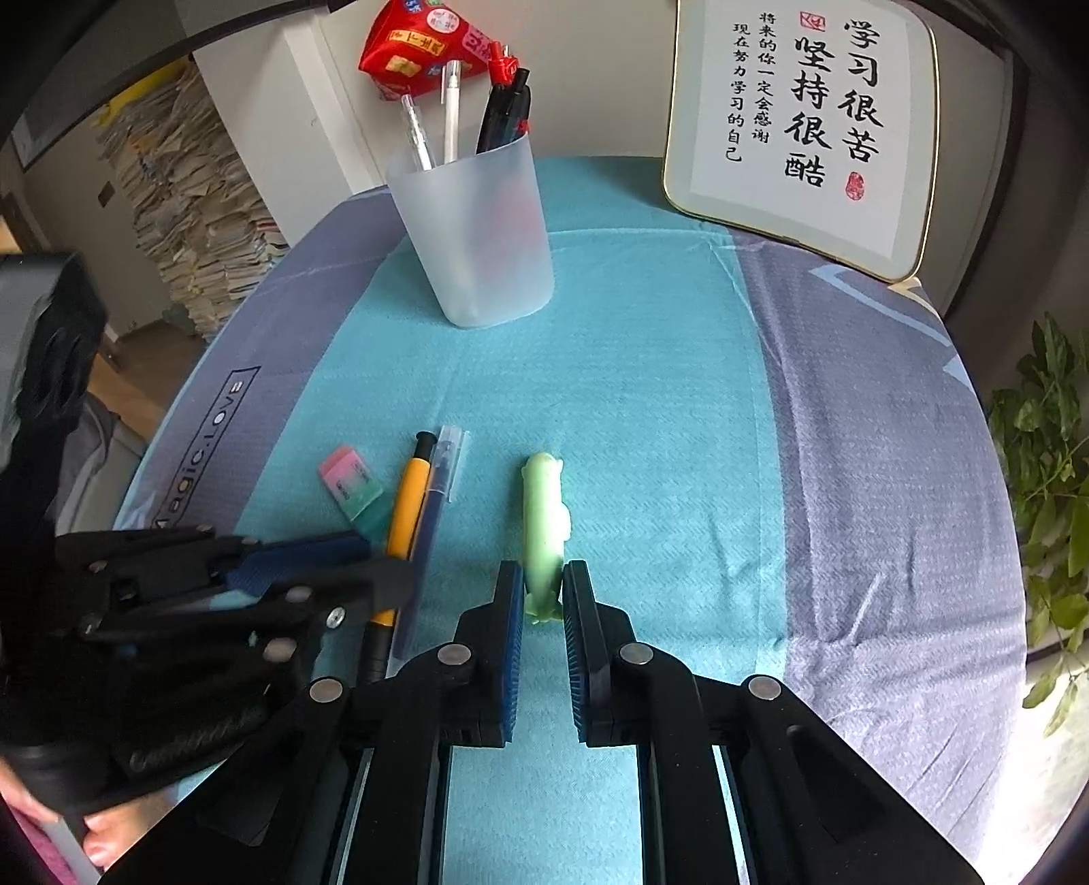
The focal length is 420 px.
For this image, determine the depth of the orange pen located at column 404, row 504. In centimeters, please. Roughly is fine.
16 cm
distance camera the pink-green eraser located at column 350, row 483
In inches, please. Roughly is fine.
7 in
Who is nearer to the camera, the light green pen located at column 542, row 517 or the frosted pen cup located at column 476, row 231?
the light green pen
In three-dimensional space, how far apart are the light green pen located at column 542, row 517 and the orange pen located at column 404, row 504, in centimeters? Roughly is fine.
6 cm
